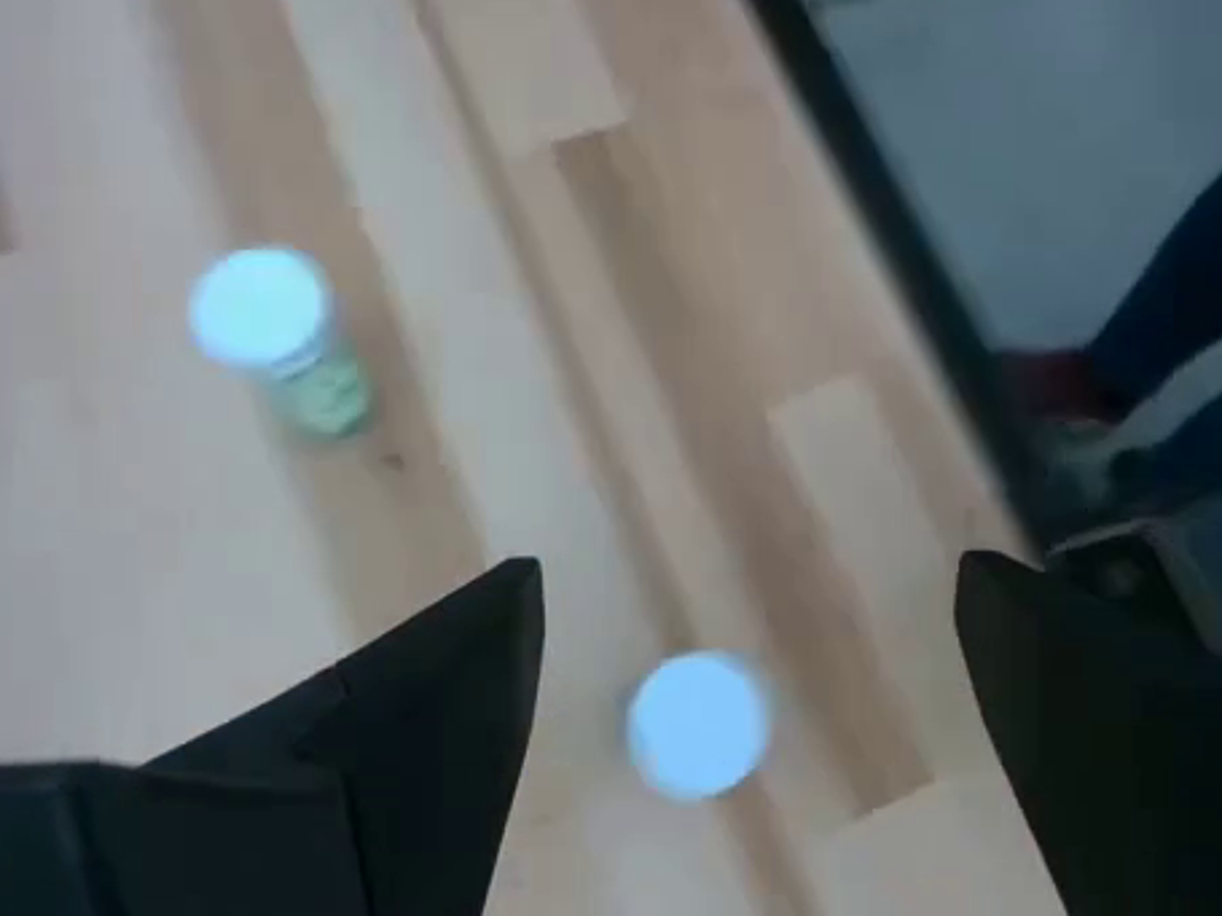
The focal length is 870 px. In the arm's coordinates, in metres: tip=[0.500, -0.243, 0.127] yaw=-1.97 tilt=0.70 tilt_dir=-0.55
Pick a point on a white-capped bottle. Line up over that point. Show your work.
White-capped bottle: at (699, 723)
Where the gripper would land: (677, 648)
Error right in the picture: about 0.005 m
Error up in the picture: about -0.013 m
Picture right, in the arm's axes = (cos(yaw), sin(yaw)) = (cos(-1.97), sin(-1.97)) = (-0.389, -0.921)
Picture up, in the arm's axes = (-sin(yaw), cos(yaw)) = (0.921, -0.389)
Move = error right * picture right + error up * picture up = 0.005 * (-0.389, -0.921) + (-0.013) * (0.921, -0.389) = (-0.014, 0.000) m
New position = tip + move = (0.500, -0.243) + (-0.014, 0.000) = (0.486, -0.243) m
Length of the move = sqrt((-0.014)^2 + 0.000^2) = 0.014 m
Lined up already (within 0.02 m)? 0.014 < 0.02, so yes
